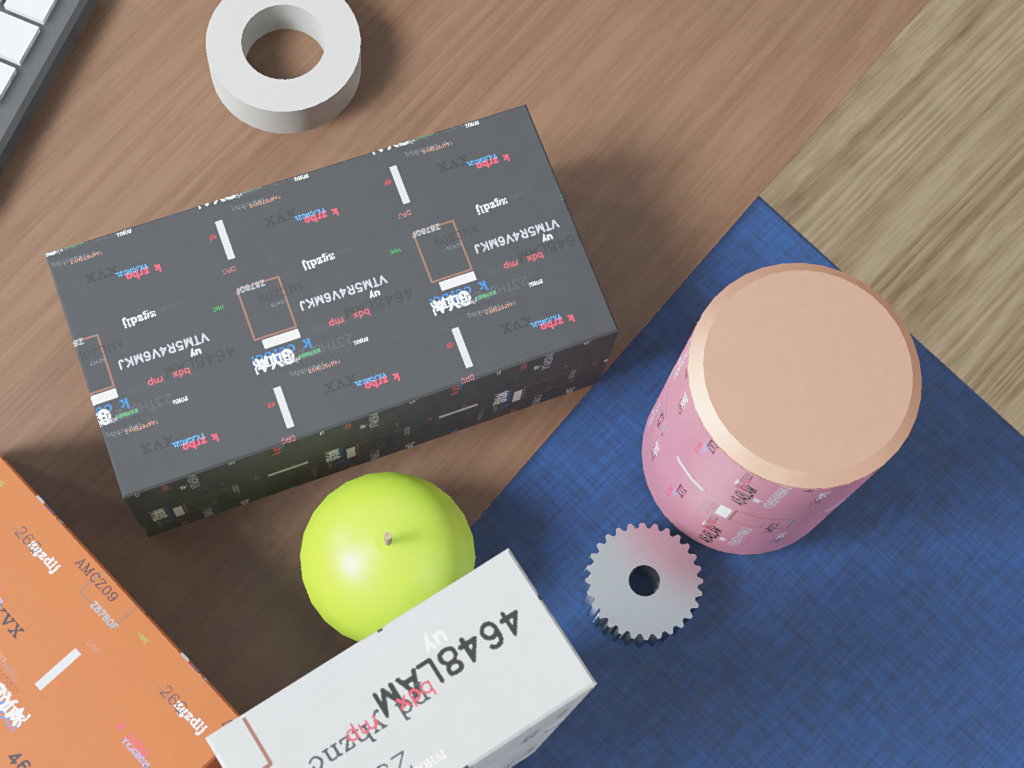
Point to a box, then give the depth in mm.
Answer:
(332, 318), 573 mm

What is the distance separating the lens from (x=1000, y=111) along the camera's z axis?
4.848 feet

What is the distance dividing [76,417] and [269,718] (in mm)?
246

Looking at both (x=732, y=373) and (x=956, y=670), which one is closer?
(x=732, y=373)

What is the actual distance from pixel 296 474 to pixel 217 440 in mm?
50

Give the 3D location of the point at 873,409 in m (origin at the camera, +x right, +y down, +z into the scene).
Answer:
(0.112, 0.008, 0.527)

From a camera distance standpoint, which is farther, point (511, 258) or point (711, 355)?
point (511, 258)

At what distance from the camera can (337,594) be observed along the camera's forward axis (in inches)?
22.09

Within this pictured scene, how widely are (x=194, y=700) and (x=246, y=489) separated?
9.9 cm

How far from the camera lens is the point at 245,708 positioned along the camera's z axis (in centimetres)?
59.4

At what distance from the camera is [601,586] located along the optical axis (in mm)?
598

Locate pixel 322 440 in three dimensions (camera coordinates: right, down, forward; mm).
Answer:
(-64, 19, 572)

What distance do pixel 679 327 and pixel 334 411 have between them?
5.97 inches

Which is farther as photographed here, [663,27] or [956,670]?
[663,27]

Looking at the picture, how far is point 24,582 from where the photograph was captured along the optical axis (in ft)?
1.717

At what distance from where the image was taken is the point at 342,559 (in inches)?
22.02

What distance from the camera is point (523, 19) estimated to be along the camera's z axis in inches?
26.78

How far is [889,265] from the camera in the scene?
142.8 cm
